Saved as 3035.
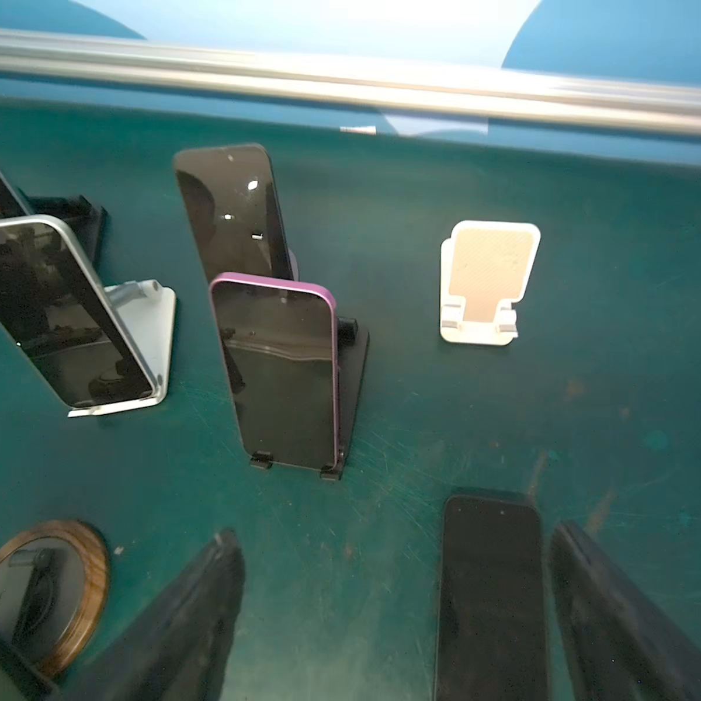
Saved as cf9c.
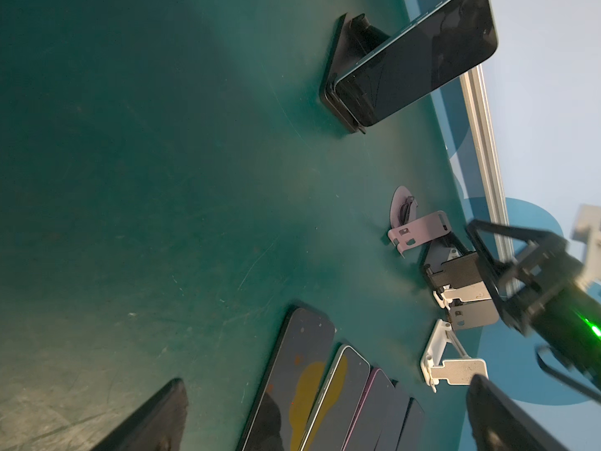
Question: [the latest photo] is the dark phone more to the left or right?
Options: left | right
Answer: right

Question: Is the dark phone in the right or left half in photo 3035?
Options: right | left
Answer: right

